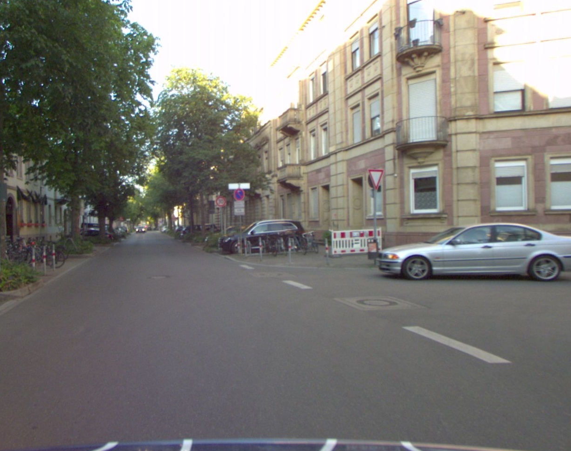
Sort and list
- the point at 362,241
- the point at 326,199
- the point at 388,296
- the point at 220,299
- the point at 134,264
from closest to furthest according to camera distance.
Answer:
the point at 220,299
the point at 388,296
the point at 134,264
the point at 362,241
the point at 326,199

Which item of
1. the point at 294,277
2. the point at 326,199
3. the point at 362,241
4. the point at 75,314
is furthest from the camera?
the point at 326,199

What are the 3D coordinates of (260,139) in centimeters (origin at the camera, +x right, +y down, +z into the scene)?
(-272, -768, 3864)

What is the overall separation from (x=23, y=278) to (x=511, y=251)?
11.8m

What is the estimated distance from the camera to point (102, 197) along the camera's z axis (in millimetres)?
31839

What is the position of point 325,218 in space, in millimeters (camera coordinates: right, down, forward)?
(1989, -416, 26330)

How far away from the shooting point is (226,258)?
20.2 m

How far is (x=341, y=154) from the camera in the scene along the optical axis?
23.2 meters

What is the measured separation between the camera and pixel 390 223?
19.2 metres

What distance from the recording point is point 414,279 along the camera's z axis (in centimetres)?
1146

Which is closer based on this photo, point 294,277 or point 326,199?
point 294,277

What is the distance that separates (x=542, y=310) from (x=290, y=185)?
2188 centimetres

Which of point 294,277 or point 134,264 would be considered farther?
point 134,264

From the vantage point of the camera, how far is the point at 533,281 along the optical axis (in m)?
12.7

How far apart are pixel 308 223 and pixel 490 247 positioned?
16882mm

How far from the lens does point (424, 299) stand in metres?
9.54

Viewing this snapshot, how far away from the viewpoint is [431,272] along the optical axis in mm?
11657

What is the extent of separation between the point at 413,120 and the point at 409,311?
38.2 ft

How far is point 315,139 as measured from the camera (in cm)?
2775

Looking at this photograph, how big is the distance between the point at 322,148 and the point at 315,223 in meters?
4.50

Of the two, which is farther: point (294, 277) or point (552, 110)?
point (552, 110)

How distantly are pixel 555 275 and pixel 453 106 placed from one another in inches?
329

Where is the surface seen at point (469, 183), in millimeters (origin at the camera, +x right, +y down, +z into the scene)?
(6349, -1531, 17516)
